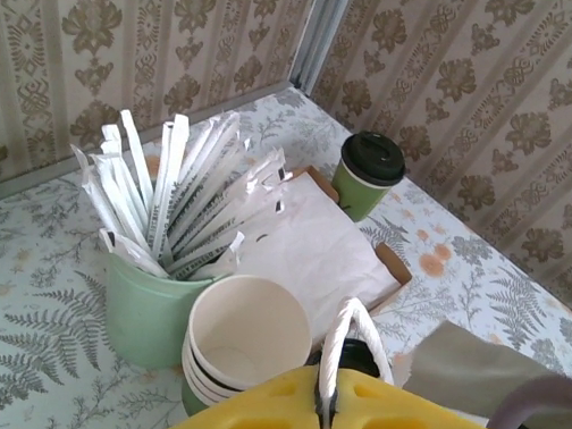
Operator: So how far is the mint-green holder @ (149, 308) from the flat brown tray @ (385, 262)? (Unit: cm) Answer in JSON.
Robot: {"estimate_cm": 30.5}
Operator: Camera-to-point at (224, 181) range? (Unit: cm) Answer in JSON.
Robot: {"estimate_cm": 37.1}
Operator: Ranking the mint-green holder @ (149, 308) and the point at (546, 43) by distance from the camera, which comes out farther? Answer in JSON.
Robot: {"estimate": "point at (546, 43)"}
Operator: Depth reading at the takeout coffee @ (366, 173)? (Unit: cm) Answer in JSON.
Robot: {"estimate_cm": 54.7}
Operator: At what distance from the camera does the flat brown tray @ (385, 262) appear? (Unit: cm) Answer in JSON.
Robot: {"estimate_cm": 54.6}
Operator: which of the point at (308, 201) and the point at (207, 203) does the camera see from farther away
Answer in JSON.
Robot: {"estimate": "point at (308, 201)"}
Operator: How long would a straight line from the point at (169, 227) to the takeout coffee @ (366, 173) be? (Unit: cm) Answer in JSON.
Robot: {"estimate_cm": 25.8}
